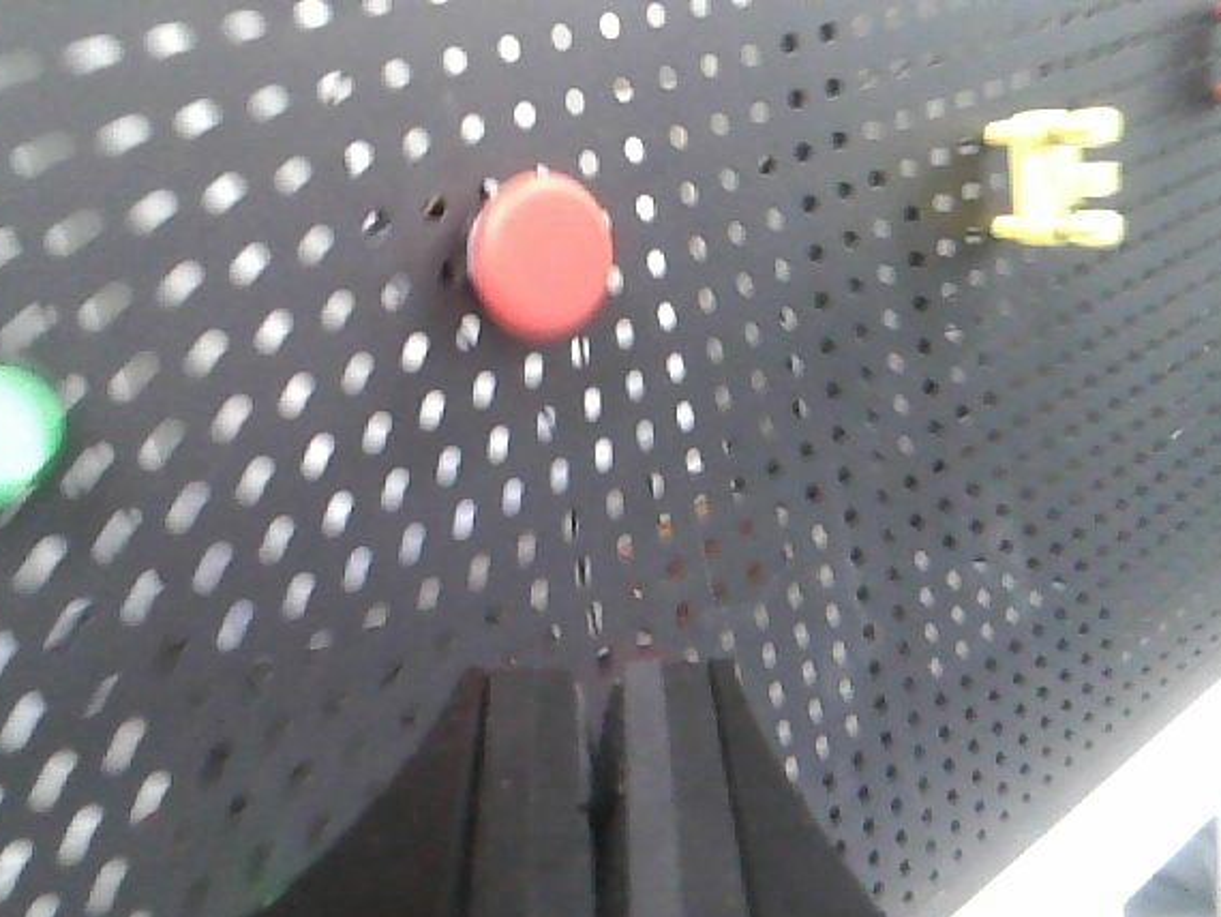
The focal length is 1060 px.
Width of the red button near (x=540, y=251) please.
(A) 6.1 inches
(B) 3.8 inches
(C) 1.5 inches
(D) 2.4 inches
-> C
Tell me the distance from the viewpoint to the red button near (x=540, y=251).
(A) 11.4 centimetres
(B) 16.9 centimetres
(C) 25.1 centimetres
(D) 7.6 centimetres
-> C
